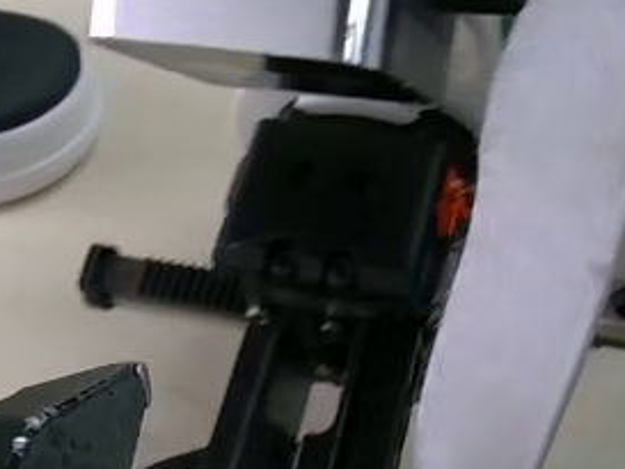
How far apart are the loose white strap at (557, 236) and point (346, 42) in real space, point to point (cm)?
3.6
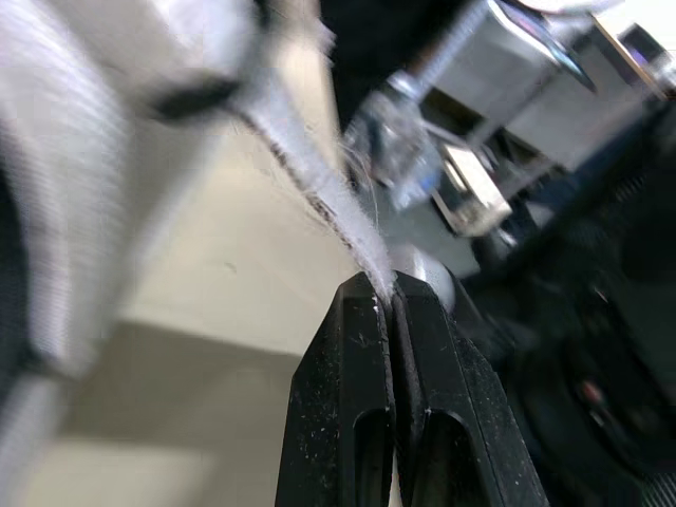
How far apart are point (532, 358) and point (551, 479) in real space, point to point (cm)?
5.8
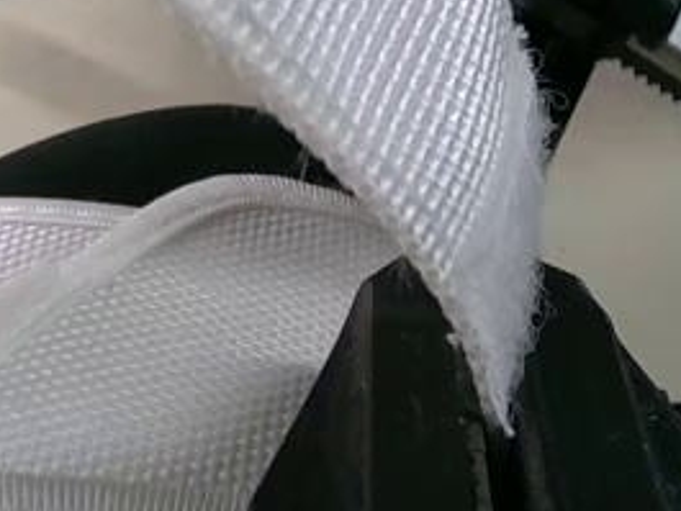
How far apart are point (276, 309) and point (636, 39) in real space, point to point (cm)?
6.4
